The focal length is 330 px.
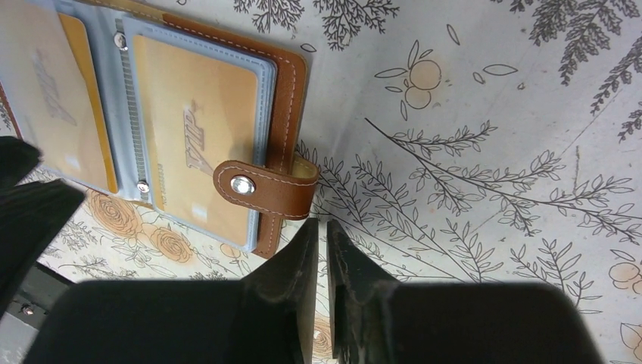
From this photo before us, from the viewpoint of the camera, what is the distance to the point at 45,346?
0.030 metres

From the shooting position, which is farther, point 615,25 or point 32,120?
point 32,120

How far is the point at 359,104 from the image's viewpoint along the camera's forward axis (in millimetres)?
119

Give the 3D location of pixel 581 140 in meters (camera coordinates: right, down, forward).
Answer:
(0.082, -0.014, 0.103)

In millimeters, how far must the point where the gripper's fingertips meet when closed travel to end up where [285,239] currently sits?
26

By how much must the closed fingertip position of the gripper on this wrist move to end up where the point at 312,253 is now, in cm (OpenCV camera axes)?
(-0.4, 0.7, -2.9)

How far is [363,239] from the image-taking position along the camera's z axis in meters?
0.151

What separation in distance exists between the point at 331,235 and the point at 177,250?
0.380ft

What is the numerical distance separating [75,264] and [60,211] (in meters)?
0.174

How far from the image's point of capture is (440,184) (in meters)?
0.125

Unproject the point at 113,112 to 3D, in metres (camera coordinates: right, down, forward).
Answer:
(-0.094, -0.033, 0.145)

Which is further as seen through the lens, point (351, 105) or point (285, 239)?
point (285, 239)

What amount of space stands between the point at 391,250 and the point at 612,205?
0.268 feet

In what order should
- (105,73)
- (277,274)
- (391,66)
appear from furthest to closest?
(105,73)
(391,66)
(277,274)

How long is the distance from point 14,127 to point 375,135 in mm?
204

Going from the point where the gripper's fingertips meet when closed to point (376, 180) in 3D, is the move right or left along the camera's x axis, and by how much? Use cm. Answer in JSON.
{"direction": "right", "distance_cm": 2.2}

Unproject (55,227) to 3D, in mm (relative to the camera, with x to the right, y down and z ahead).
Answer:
(-95, 15, 114)

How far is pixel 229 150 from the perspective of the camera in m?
0.135

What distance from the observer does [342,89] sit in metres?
0.118

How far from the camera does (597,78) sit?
0.308ft

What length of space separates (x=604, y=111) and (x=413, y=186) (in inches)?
2.47

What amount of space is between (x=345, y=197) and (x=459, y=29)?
75 millimetres

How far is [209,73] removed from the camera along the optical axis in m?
0.122

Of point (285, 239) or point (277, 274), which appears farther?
point (285, 239)

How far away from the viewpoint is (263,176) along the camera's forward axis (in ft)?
0.405

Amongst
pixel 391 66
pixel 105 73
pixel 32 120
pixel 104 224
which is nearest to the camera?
pixel 391 66

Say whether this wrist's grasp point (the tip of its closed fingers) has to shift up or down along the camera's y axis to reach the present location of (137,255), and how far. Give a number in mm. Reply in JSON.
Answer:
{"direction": "down", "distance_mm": 28}
